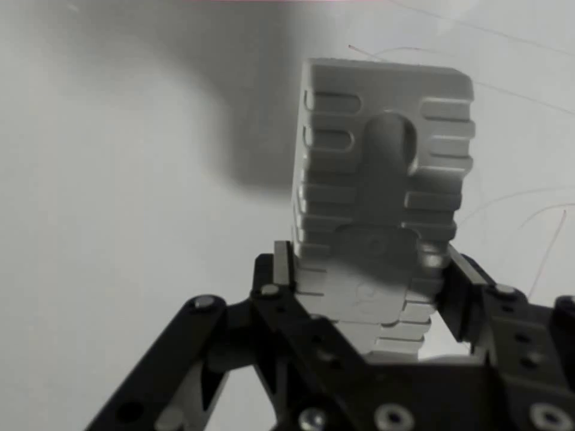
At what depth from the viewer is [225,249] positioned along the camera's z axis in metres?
0.35

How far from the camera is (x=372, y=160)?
138mm

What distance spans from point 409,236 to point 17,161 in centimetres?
32.1

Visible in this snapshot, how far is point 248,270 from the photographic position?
0.35 meters

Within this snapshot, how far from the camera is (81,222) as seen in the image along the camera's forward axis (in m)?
0.35

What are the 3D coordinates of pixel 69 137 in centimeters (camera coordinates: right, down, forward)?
(-16.6, -5.9, 33.6)

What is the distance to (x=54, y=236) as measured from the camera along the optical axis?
0.35m

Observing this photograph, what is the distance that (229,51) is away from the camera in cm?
32.1

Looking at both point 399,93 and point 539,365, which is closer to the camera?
point 539,365

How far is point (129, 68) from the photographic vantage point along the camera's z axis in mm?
326

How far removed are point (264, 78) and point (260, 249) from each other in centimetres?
12.9

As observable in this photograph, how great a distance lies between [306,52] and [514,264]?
0.727ft

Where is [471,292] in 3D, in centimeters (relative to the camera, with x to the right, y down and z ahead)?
(5.7, 2.4, 13.6)

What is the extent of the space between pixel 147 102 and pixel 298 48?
11.9 centimetres

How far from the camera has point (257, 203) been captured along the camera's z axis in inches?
13.29

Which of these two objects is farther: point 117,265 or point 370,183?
point 117,265

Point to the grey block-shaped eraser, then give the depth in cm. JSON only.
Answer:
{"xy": [388, 198], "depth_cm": 14.2}

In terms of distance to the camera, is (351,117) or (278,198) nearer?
(351,117)
